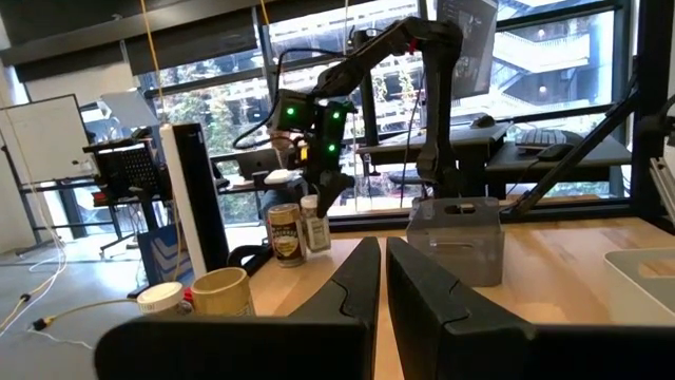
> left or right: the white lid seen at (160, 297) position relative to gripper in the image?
left
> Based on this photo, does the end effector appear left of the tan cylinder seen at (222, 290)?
no
